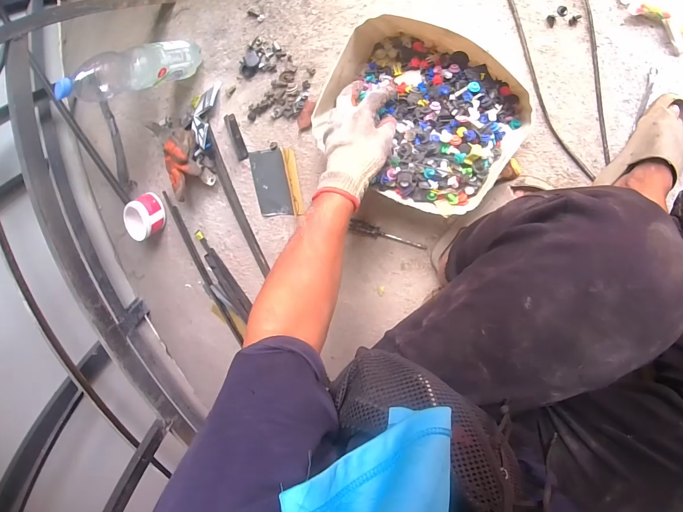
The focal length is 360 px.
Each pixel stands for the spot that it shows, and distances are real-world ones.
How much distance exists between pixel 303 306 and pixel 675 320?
33.5cm

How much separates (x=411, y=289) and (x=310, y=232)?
1.241 feet

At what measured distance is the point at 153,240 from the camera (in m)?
0.941

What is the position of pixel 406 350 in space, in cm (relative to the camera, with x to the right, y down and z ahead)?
(6.2, 9.2, 33.2)

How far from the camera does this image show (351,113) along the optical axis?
0.454 metres

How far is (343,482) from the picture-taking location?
0.149m

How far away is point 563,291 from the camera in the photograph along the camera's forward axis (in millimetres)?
199

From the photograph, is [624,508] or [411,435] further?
[624,508]

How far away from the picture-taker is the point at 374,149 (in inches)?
17.70

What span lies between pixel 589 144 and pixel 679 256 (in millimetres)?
407

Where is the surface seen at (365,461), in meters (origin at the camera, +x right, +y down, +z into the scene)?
(0.008, 0.105, 0.160)

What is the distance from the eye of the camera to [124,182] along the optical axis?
2.768 feet

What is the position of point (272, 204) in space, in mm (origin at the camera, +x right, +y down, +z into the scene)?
(-149, -110, 742)

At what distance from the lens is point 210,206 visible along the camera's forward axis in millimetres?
816

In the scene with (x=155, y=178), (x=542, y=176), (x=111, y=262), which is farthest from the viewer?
(x=111, y=262)

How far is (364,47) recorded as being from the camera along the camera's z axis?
50.0cm

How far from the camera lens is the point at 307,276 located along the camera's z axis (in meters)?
0.377

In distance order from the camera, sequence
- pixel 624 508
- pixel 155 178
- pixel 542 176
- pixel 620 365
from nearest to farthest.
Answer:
pixel 620 365 < pixel 624 508 < pixel 542 176 < pixel 155 178

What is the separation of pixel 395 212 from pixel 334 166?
0.239 meters

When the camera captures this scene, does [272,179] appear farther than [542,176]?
Yes

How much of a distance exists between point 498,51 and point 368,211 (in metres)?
0.376

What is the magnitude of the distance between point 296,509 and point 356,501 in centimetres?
3.6
